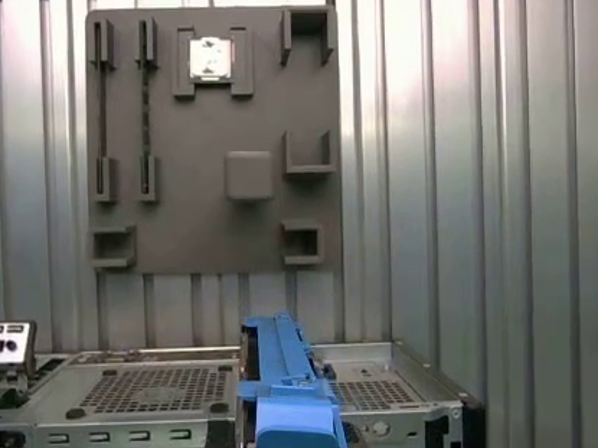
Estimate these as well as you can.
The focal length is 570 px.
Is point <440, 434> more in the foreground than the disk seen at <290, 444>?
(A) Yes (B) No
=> B
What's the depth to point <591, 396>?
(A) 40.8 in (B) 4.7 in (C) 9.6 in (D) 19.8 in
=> D
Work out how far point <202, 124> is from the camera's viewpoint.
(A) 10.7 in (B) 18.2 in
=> B
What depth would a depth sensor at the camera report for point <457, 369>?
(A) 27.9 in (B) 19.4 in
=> B
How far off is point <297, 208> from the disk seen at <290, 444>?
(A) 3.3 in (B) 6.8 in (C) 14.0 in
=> C
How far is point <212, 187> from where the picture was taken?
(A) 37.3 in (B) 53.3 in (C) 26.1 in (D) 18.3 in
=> D
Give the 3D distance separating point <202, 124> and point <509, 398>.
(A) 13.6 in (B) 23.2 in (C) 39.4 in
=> A
